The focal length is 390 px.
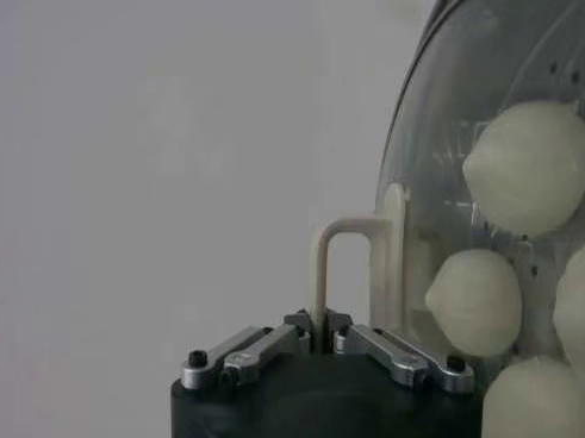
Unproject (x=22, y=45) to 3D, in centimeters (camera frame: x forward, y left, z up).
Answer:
(55.7, 38.2, 24.4)

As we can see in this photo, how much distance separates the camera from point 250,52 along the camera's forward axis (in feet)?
1.782

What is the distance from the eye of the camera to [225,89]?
54.3cm

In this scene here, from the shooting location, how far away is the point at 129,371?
516 mm

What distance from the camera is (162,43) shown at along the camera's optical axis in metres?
0.553

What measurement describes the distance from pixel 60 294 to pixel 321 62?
1.561 ft

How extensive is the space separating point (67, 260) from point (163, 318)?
157 millimetres

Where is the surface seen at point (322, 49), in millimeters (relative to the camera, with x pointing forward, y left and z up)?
(539, -41, 234)

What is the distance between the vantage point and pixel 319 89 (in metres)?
0.536

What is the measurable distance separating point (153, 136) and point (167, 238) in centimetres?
14.4

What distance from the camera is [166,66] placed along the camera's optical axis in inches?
21.70

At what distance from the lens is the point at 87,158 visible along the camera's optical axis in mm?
547

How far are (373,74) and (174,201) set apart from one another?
32.4 cm

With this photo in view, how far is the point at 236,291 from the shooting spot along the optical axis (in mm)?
523

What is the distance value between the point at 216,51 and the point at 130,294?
1.160 feet

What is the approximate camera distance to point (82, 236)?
54.0 cm

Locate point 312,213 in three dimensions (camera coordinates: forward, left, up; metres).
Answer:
(0.530, -0.027, 0.007)

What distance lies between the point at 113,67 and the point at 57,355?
0.401 meters
